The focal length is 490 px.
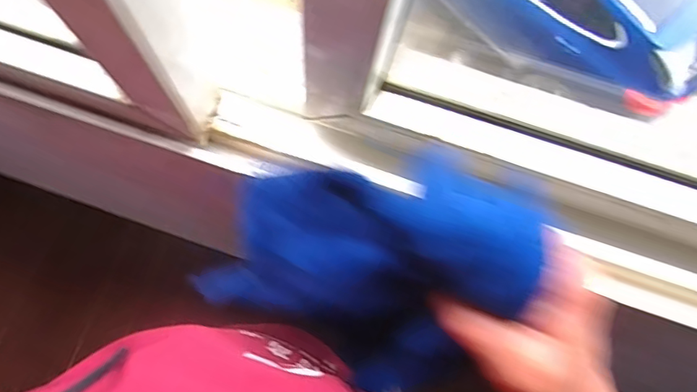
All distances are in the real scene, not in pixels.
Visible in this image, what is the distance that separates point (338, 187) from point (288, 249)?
50 millimetres

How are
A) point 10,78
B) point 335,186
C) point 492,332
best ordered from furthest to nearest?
point 10,78 → point 335,186 → point 492,332

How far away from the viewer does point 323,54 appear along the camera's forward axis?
0.277 metres

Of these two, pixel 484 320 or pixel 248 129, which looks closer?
pixel 484 320

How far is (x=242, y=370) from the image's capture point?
26.6cm

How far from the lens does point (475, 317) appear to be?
0.732ft

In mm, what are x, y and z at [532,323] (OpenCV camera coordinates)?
(80, 56, 225)

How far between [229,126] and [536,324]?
0.808 feet

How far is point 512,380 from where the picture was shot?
0.220 meters

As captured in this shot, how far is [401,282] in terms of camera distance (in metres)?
0.246

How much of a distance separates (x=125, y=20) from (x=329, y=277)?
0.159m

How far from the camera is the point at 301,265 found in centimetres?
26.9

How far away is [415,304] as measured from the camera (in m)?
0.251

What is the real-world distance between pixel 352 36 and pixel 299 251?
11.6 cm

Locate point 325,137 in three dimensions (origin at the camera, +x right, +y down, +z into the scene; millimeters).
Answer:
(-19, -47, 394)

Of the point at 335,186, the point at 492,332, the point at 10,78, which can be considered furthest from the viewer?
the point at 10,78

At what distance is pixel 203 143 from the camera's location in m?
0.365

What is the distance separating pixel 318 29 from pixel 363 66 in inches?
1.36

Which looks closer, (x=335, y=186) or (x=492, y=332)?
(x=492, y=332)

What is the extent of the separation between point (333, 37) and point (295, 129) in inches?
5.54

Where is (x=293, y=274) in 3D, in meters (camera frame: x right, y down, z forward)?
(-0.031, 0.043, 0.272)

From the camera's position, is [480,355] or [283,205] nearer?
[480,355]

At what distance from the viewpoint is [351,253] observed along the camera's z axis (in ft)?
0.829
